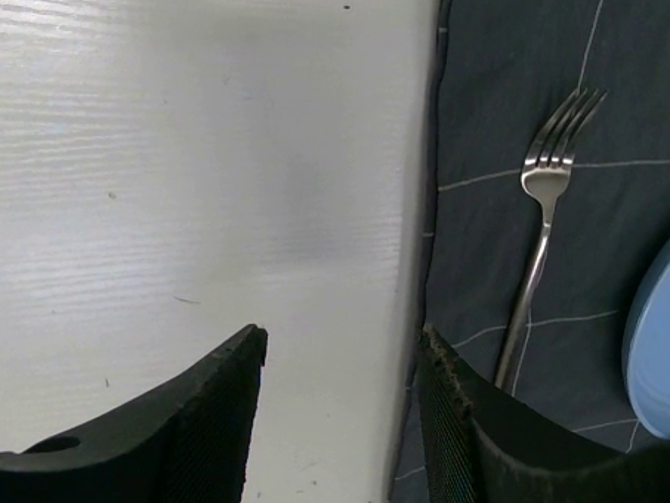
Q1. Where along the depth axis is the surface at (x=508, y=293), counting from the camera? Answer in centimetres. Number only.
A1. 29.8

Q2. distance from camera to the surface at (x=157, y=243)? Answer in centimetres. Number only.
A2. 24.9

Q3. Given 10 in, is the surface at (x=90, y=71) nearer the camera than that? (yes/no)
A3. yes

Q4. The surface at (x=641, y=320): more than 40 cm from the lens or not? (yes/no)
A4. no

